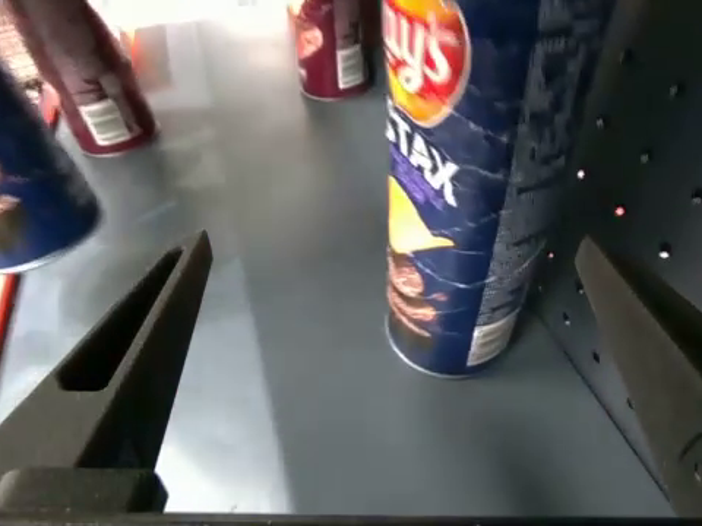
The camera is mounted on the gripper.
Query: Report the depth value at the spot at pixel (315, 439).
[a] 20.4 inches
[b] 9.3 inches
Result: b
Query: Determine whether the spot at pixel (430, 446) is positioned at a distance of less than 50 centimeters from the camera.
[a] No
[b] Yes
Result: b
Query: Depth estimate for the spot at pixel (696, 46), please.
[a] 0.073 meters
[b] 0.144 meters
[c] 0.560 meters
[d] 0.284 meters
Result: b
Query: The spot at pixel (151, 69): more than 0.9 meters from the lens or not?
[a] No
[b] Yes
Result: a
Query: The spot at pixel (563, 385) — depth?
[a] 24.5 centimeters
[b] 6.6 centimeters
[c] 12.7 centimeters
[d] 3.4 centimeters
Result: a
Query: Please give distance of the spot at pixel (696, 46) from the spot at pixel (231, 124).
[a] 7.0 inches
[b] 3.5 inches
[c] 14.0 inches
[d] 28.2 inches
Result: c
